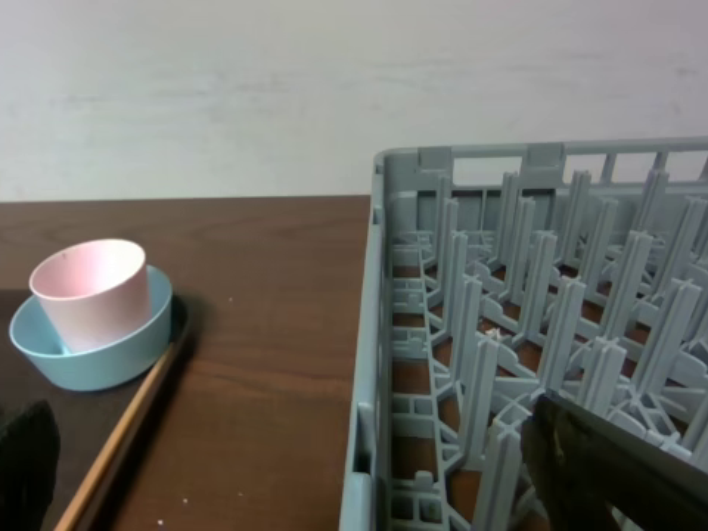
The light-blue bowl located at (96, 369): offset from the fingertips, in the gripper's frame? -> 12.7 cm left, 12.7 cm down, 19.0 cm forward
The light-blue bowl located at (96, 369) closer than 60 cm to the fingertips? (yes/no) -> yes
